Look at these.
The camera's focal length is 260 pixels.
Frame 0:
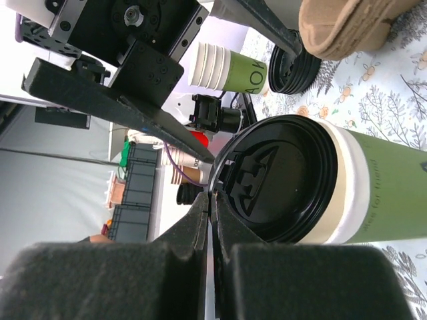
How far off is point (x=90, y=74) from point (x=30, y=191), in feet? About 9.8 ft.
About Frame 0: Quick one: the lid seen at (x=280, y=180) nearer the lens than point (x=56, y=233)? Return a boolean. True
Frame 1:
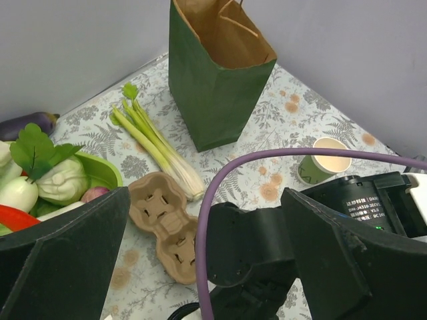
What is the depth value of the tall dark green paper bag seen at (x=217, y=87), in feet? About 1.4 ft.
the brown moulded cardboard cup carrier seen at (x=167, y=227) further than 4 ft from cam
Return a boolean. False
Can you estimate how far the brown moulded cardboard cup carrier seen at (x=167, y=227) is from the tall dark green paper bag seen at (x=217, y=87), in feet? About 0.9 ft.
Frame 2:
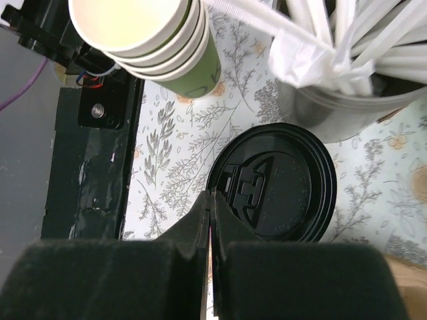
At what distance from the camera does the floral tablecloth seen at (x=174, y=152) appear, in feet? About 1.1 ft.
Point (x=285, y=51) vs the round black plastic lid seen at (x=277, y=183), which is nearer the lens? Point (x=285, y=51).
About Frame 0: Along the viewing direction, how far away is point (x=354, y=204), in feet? About 0.5 ft.
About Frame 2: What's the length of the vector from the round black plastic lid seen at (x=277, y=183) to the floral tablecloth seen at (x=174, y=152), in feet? About 0.5 ft.
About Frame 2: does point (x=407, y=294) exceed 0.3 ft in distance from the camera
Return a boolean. True
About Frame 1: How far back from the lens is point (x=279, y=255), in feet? About 0.5 ft.
